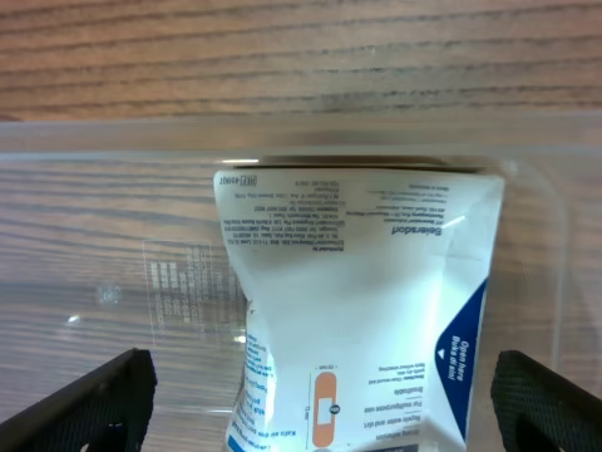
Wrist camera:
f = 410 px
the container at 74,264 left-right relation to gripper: left
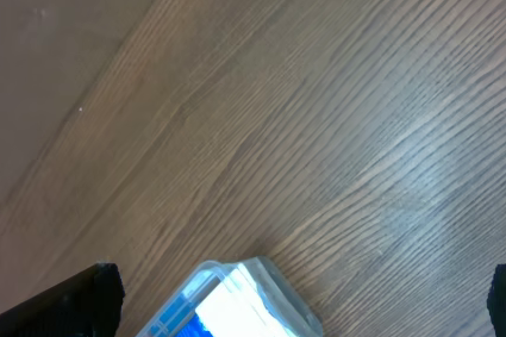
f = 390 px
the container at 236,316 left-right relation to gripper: left
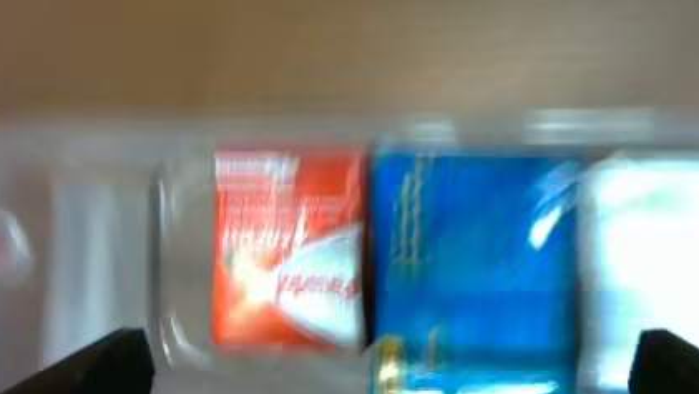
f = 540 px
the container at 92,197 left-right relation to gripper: left
